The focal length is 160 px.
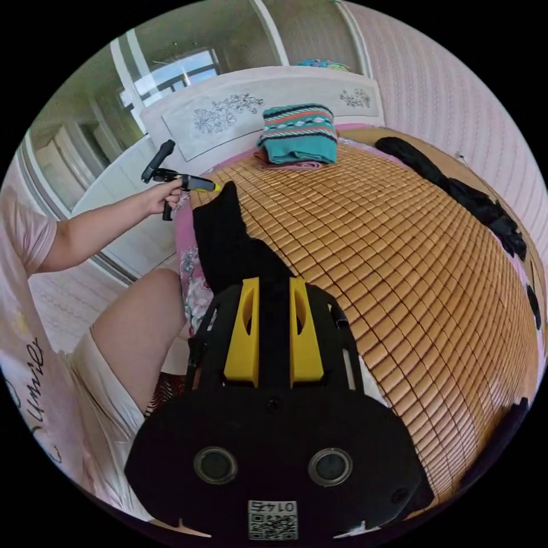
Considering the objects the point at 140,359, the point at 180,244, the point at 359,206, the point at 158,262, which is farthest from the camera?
the point at 158,262

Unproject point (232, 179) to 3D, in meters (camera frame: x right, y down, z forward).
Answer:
(-0.149, -0.341, 0.473)

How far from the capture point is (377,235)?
0.25 metres

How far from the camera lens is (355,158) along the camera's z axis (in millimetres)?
423

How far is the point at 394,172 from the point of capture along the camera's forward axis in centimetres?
35.2

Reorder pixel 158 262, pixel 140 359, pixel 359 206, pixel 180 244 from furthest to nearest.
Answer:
1. pixel 158 262
2. pixel 180 244
3. pixel 359 206
4. pixel 140 359

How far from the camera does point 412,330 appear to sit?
162mm

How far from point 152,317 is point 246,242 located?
22.9 cm

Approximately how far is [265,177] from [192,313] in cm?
42.4

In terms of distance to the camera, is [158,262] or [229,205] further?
[158,262]

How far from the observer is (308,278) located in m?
0.23

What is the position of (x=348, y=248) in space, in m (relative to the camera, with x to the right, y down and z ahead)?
(0.118, -0.052, 0.244)

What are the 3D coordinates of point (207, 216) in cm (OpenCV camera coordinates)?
(-17.5, -16.4, 37.1)

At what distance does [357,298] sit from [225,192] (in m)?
0.43

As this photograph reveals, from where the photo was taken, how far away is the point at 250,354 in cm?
6.7

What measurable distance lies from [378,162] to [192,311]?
0.69 meters

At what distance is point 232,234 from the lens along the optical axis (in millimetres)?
309

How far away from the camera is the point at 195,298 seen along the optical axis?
0.26 metres

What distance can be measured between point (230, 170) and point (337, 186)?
0.43 m

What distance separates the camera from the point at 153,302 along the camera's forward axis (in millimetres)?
260

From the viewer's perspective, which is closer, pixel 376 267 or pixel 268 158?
pixel 376 267

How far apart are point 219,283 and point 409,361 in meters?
0.30

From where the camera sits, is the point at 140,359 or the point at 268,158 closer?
the point at 140,359
